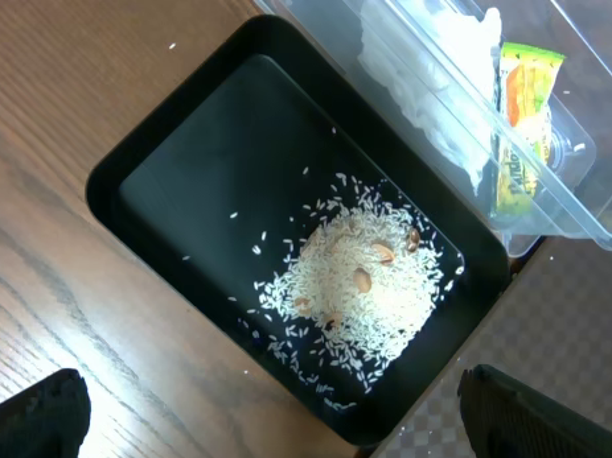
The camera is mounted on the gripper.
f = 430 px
Q1. Which side edge, right or left, could the white tissue reach only after the longer sideways trip?
A1. left

Q2. Suppose the lens faces south horizontally: is the white tissue more to the west or east of the image centre?
A2. west

